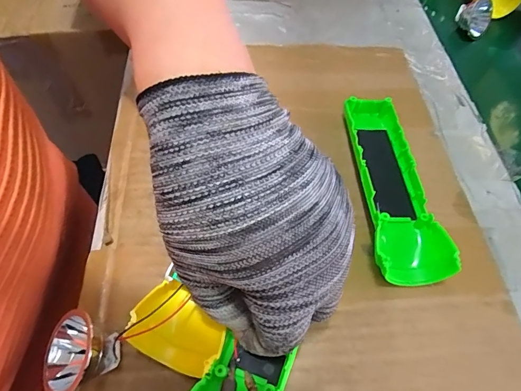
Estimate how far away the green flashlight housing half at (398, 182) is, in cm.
28.1
